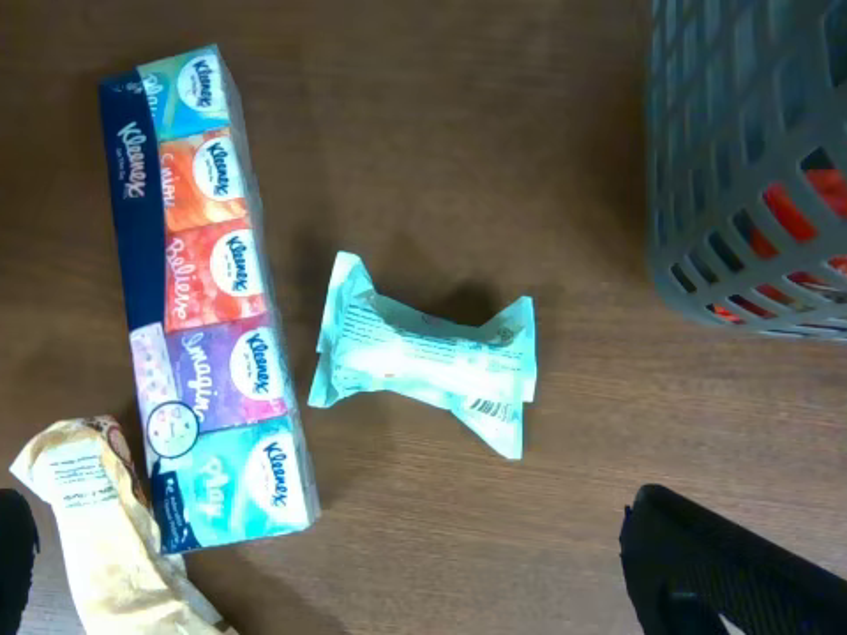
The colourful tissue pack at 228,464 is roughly 2.9 inches across.
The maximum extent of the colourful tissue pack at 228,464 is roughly 10.3 inches.
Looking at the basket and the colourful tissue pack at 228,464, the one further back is the colourful tissue pack.
